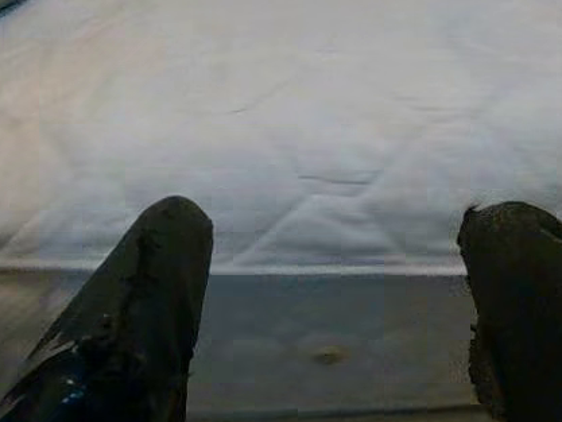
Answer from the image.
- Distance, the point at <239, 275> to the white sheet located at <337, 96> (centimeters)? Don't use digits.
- Seventeen centimetres
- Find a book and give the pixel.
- Not found
